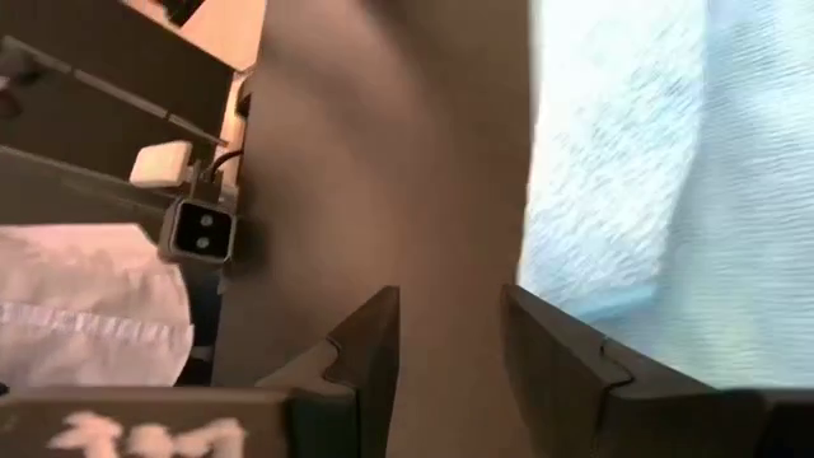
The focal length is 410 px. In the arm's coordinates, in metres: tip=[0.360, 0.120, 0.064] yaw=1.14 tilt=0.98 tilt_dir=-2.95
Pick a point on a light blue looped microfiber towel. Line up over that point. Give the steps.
Light blue looped microfiber towel: at (705, 304)
Where the gripper would land: (551, 330)
Error right in the picture ≈ 0.049 m
Error up in the picture ≈ 0.003 m
Picture right, in the arm's axes = (cos(yaw), sin(yaw)) = (cos(1.14), sin(1.14)) = (0.418, 0.909)
Picture up, in the arm's axes = (-sin(yaw), cos(yaw)) = (-0.909, 0.418)
Move = error right * picture right + error up * picture up = 0.049 * (0.418, 0.909) + 0.003 * (-0.909, 0.418) = (0.018, 0.046) m
Target = tip + move = (0.360, 0.120) + (0.018, 0.046) = (0.378, 0.166) m
Distance to move = sqrt(0.018^2 + 0.046^2) = 0.049 m
Already lined up (within 0.02 m)? 0.049 >= 0.02, so no
